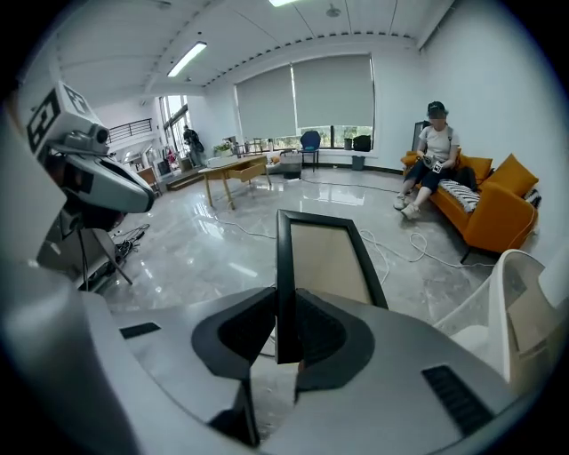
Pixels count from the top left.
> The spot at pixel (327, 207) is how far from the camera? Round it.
124 centimeters
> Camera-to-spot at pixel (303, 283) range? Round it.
12 centimeters
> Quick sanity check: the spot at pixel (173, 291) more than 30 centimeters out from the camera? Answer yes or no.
Yes
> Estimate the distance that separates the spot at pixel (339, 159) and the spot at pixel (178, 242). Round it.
312 centimeters
